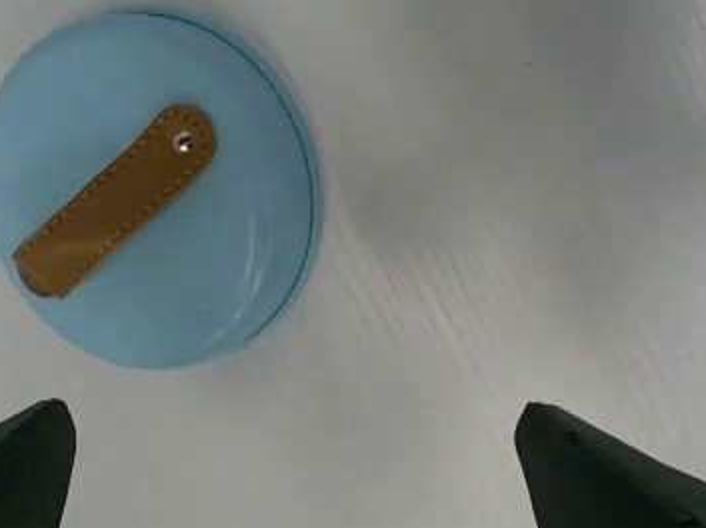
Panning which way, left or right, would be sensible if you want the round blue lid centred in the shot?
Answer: left
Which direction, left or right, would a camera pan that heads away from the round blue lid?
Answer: right
